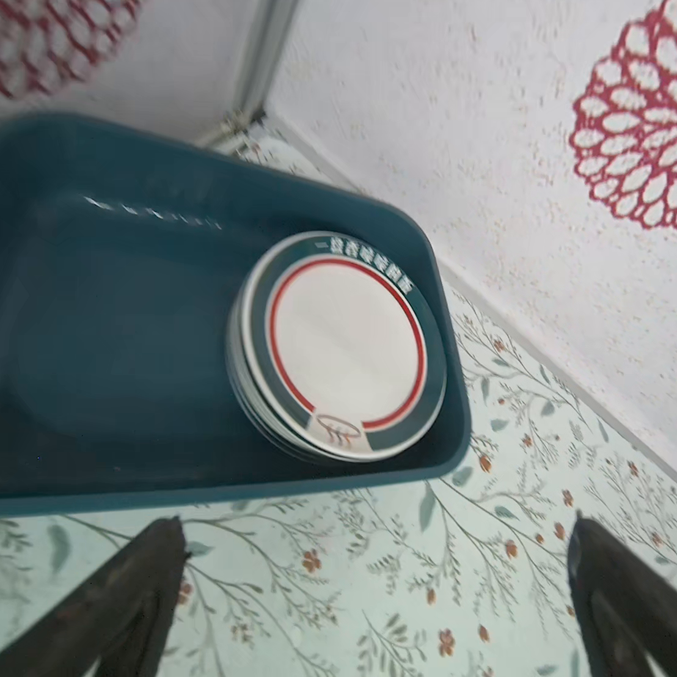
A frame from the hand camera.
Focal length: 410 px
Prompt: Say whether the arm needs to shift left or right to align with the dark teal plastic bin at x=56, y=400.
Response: left

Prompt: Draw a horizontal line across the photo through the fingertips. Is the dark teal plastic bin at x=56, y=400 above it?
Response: yes

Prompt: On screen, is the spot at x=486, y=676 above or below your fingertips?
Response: below

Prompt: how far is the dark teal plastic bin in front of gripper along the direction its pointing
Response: 0.15 meters

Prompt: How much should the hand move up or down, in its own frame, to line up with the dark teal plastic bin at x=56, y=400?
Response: down 0.08 meters

